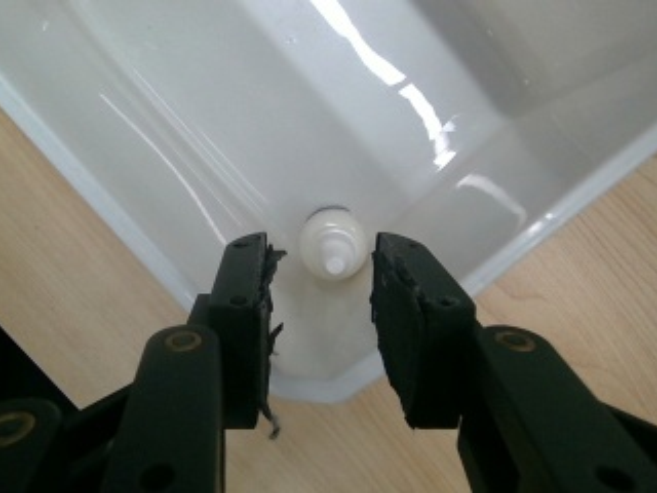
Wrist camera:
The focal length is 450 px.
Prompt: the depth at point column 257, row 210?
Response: Looks like 246 mm.

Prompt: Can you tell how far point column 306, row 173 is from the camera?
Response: I'd say 243 mm.

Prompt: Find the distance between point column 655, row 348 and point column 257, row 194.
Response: Straight line: 233 mm.

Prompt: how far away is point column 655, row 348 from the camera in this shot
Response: Point column 655, row 348 sits about 259 mm away.

